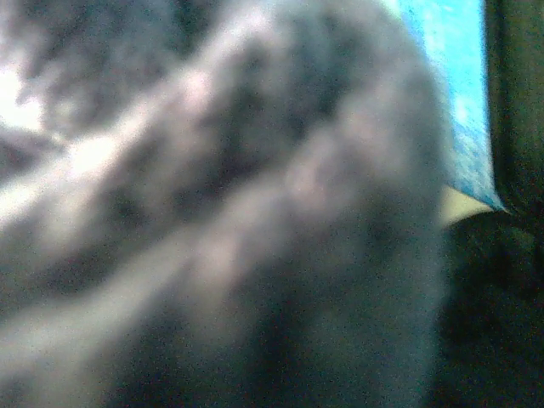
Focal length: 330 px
Question: please estimate depth for the spot at (503, 87)
In metres, please.
Answer: approximately 0.357 metres

Question: Based on this photo, what's the distance between the spot at (416, 22) and the spot at (512, 148)? In metres, please.
Answer: approximately 0.311 metres

Question: What's the range from the camera to the spot at (430, 27)? In metres, please.
Answer: approximately 0.542 metres

Question: So how far away from us is the spot at (416, 22) in this picture? In metres, please.
Answer: approximately 0.567 metres

Question: Estimate how far from the lens the spot at (541, 257) is. In metres, please.
Answer: approximately 0.369 metres

